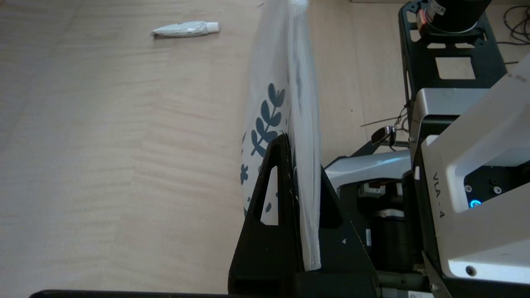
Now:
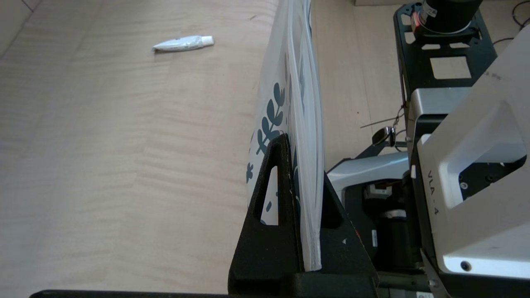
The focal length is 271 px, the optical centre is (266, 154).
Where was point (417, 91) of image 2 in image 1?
[422, 90]
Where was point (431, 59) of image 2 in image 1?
[436, 59]
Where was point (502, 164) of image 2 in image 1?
[504, 167]
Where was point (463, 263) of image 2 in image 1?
[468, 268]
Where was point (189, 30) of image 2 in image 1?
[191, 15]
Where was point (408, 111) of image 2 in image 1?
[412, 111]
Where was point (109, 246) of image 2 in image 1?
[104, 251]
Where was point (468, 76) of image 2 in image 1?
[473, 77]
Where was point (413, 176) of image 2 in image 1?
[416, 178]
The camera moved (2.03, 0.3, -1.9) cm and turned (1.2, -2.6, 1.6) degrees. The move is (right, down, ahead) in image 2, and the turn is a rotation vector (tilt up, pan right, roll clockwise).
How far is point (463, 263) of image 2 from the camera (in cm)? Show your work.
Same point in image 1: (468, 268)
Lens distortion: small
With the camera's turn undone = (468, 268) rotated by (-1.2, 2.6, -1.6) degrees = (493, 273)
Shift in x = 493 - 463 = 30 px
Pixels from centre = 493 - 266 = 227 px
Depth = (focal length * move right - pixels from centre * move ahead) / shift = (271 * 2.03 - 227 * (-1.9)) / 30 = (550.13 - (-431.3)) / 30 = 981.43 / 30 = 32.7 cm
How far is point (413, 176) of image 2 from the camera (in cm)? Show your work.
Same point in image 1: (416, 178)
Lens distortion: small
With the camera's turn undone = (416, 178) rotated by (-1.2, 2.6, -1.6) degrees = (434, 180)
Shift in x = 434 - 413 = 21 px
Pixels from centre = 434 - 266 = 168 px
Depth = (focal length * move right - pixels from centre * move ahead) / shift = (271 * 2.03 - 168 * (-1.9)) / 21 = (550.13 - (-319.2)) / 21 = 869.33 / 21 = 41.4 cm
